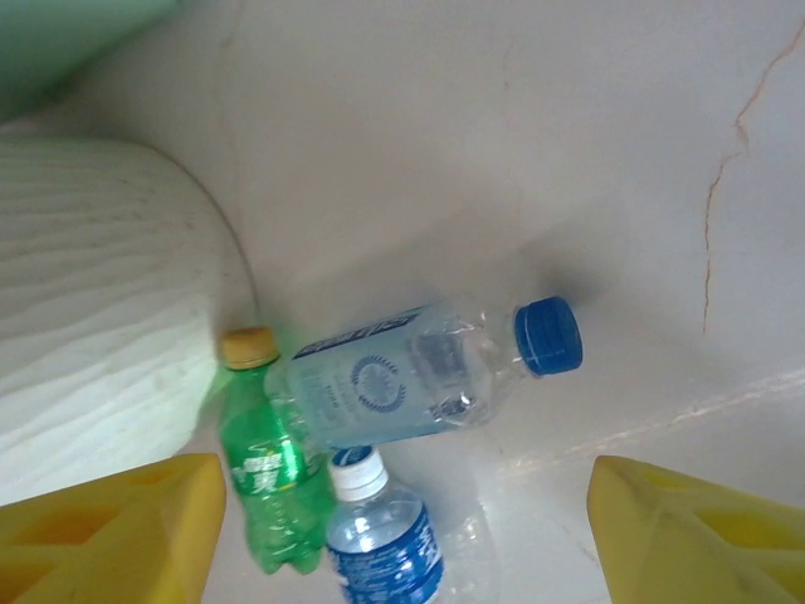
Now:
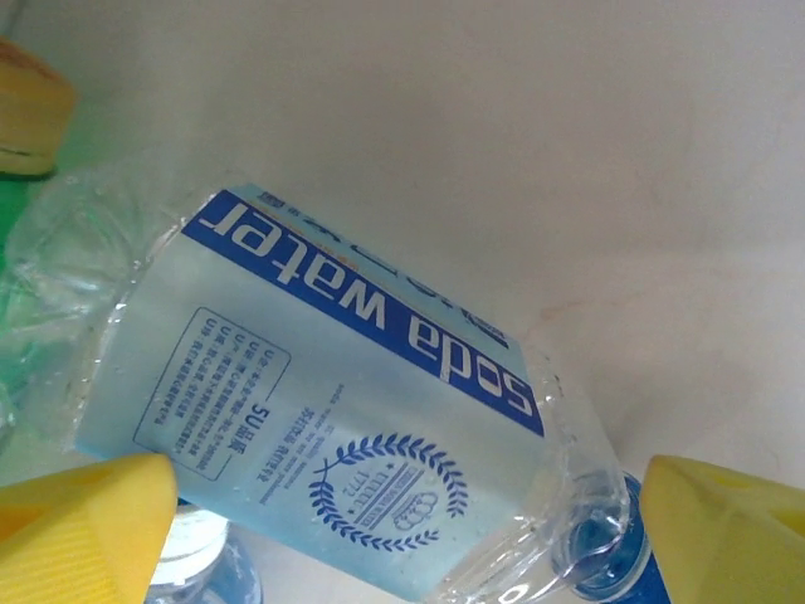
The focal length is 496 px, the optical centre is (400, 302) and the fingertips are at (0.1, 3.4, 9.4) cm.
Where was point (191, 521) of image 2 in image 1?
[362, 467]
